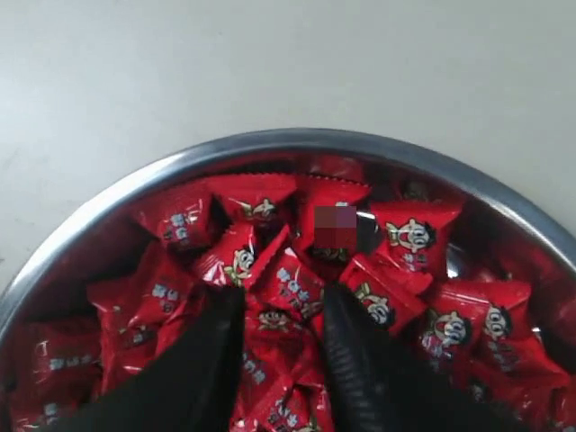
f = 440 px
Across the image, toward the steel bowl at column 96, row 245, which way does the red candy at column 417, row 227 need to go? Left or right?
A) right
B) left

B)

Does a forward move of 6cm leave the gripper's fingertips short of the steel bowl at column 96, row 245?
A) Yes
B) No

B)

